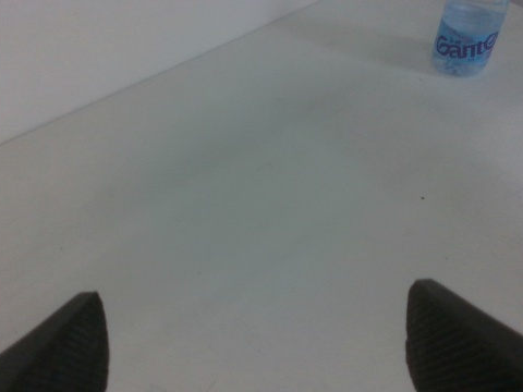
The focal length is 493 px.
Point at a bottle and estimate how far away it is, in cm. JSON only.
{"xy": [466, 34], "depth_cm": 51.4}
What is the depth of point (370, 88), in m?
0.59
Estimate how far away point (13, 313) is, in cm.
41.8
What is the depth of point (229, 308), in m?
0.41
